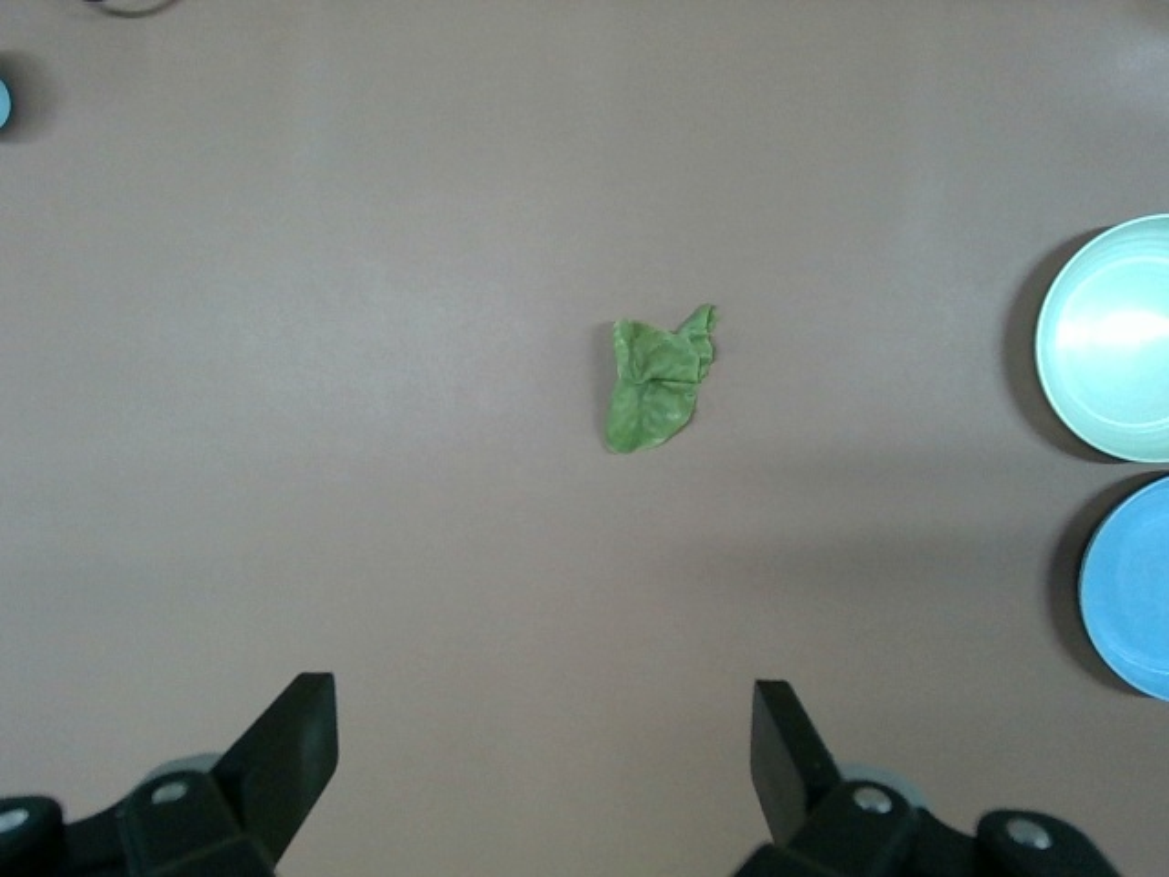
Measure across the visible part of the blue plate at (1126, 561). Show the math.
True size ≈ 14.7 cm
Edge pixels: (1124, 501), (1124, 678)
Size in pixels = 678 - 501 = 177 px
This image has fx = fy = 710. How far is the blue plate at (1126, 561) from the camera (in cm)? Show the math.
Depth = focal length · true size / size in pixels = 710 · 14.7 / 177 = 59.0 cm
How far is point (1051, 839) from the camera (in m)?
0.093
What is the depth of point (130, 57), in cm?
60.3
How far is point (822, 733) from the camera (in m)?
0.618
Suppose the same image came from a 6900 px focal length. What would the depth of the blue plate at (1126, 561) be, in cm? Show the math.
Depth = focal length · true size / size in pixels = 6900 · 14.7 / 177 = 573.1 cm
